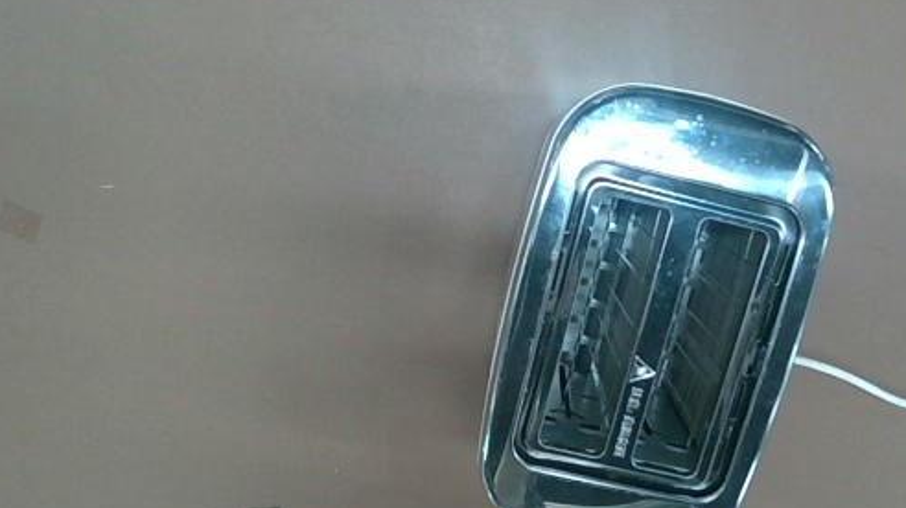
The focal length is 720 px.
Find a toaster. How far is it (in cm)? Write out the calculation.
Position in the image: (662, 334)
Edge pixels: (511, 284), (793, 360)
Span in pixels = √((793 - 511)² + (360 - 284)²) = 292 px
True span ≈ 15.6 cm
Distance from the camera = focal length · true span / span in pixels = 720 · 15.6 / 292 = 38.5 cm
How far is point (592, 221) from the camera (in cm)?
36.1
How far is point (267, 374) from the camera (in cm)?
55.9
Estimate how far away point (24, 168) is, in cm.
52.5
